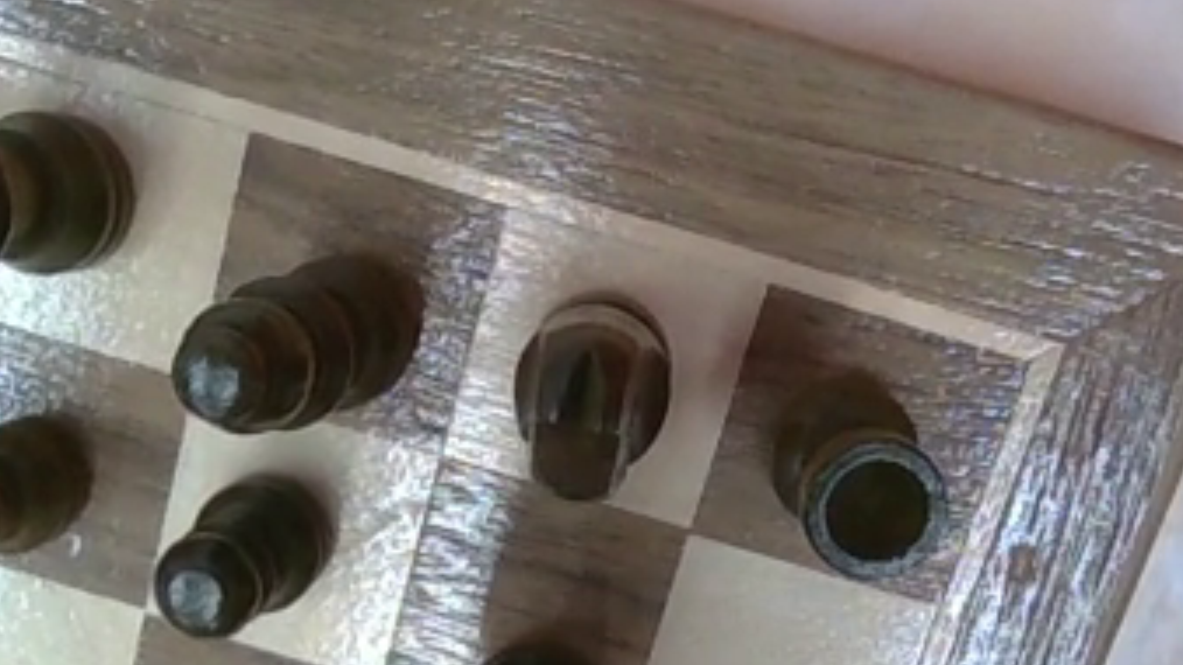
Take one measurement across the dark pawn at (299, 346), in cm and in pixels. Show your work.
True span ≈ 1.4 cm
Edges: (276, 277), (322, 413)
Span in pixels = sqrt((322 - 276)^2 + (413 - 277)^2) = 144 px
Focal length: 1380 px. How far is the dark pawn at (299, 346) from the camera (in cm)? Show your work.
Depth = focal length * true span / span in pixels = 1380 * 1.4 / 144 = 13.4 cm
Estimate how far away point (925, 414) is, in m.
0.16
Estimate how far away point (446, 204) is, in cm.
15.5
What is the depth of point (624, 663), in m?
0.17
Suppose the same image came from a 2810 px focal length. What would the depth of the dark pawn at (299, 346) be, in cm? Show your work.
Depth = focal length * true span / span in pixels = 2810 * 1.4 / 144 = 27.3 cm
